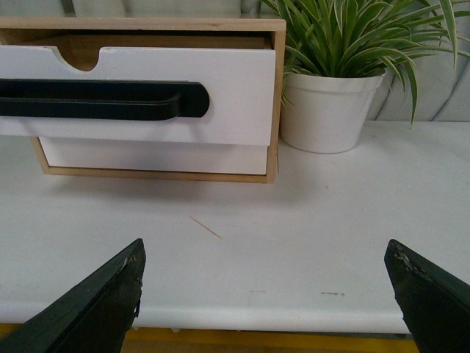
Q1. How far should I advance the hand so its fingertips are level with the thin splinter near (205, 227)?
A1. 0.199 m

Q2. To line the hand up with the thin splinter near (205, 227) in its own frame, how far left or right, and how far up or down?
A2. Left 0.044 m and down 0.155 m

